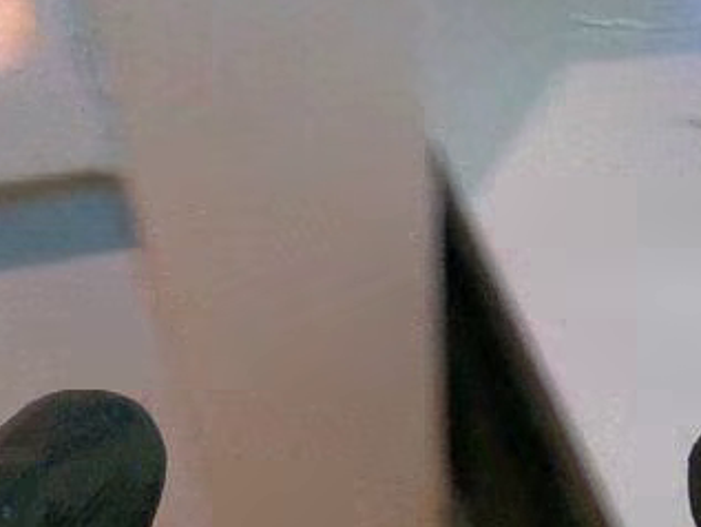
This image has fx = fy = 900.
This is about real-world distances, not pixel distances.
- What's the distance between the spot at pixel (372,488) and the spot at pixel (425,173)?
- Just about 14.4 centimeters.
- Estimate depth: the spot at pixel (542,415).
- Roughly 24.7 centimeters from the viewpoint.
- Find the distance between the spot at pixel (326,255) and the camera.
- Around 30.0 centimeters.
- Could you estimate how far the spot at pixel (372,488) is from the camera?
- 36.5 centimeters.
